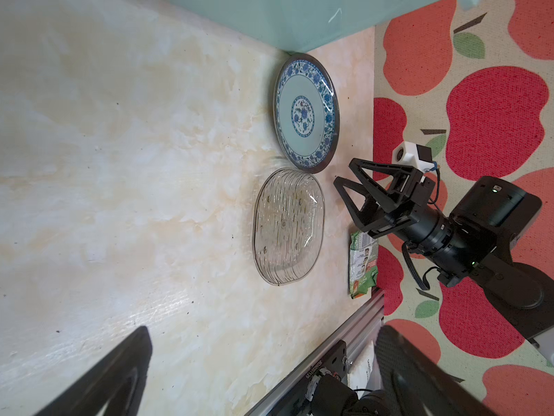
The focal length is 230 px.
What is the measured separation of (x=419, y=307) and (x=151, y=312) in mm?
596

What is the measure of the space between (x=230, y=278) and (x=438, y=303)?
51.2cm

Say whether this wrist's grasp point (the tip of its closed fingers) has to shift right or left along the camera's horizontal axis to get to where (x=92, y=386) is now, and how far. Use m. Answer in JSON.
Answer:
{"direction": "left", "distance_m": 0.045}

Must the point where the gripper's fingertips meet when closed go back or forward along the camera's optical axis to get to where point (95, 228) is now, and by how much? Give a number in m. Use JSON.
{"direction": "forward", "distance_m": 0.080}

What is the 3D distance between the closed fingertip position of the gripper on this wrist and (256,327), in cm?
23.5

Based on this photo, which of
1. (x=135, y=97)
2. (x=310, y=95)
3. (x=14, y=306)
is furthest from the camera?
(x=310, y=95)

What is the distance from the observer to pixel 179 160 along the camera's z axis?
0.218m

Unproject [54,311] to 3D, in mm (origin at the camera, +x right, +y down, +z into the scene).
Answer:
(-162, 70, 161)

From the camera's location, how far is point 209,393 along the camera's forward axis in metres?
0.262

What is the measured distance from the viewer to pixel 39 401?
15.9 centimetres

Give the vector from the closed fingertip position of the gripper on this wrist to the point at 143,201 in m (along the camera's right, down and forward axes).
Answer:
(-0.112, -0.055, 0.103)

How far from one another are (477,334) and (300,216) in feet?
1.523

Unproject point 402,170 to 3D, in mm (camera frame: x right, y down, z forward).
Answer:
(164, -46, 315)

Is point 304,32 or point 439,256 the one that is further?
point 439,256

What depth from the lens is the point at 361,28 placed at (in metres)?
0.251

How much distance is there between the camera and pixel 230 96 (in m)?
0.253

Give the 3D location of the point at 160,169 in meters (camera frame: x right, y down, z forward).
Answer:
(-0.107, -0.033, 0.206)

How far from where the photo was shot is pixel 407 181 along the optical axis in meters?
0.305

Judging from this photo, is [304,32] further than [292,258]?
No

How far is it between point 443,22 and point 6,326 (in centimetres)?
72.8

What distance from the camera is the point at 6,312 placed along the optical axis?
144mm

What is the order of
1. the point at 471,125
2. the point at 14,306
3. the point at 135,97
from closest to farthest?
the point at 14,306, the point at 135,97, the point at 471,125

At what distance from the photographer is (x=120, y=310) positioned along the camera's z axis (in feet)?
0.630

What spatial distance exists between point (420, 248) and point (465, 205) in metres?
0.081

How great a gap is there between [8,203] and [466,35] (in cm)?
67.9

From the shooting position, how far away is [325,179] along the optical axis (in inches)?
15.82

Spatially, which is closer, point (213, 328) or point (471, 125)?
point (213, 328)
